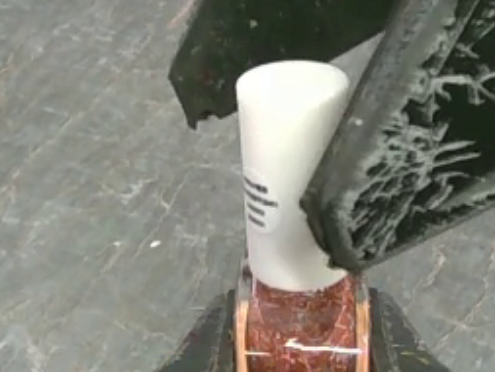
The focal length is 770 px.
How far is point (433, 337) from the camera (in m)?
0.54
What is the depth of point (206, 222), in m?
0.59
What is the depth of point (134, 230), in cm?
57.4
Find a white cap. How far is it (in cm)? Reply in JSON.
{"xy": [292, 100], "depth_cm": 9.8}
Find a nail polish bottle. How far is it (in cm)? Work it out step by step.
Location: (300, 331)
Edges: (241, 277), (359, 277)
Span in the image = 359 - 241 = 118 px
Real span ~ 1.8 cm
Distance = focal length * real span / span in the image = 770 * 1.8 / 118 = 11.7 cm
